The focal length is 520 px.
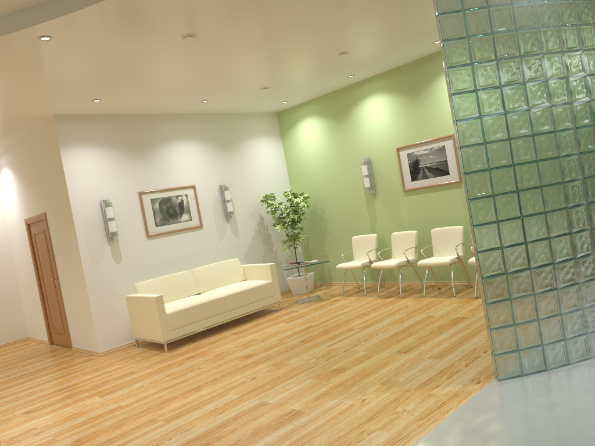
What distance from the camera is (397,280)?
27.5 feet

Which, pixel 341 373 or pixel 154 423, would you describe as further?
pixel 341 373

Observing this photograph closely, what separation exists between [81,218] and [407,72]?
5130 mm

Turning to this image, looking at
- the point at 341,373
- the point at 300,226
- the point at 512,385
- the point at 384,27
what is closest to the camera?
the point at 512,385

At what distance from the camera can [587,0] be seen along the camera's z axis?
411 cm

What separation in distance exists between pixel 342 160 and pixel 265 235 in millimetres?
1929

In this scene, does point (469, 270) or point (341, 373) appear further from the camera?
point (469, 270)

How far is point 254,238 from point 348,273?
178 cm

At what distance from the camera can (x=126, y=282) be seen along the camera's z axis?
7450 mm

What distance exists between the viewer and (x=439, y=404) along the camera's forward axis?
3.71m

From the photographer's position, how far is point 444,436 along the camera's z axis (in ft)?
10.6

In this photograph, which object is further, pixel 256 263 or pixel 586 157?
pixel 256 263

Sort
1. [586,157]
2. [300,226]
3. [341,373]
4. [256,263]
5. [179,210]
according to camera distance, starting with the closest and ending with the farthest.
[586,157] < [341,373] < [179,210] < [256,263] < [300,226]

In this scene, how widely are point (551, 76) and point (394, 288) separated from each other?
469 cm

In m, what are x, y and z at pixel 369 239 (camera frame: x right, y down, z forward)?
(1.18, 0.27, 8.45)

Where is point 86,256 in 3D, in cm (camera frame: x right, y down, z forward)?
(-291, 47, 709)

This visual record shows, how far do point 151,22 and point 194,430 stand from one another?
3.40m

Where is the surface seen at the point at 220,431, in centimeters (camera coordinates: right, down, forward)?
(-58, 158, 391)

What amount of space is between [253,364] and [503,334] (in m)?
2.64

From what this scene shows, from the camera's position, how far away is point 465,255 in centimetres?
744

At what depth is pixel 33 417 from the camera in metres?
5.01

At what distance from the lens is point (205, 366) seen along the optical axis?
5.71m

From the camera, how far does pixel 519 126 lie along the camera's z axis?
3.90m
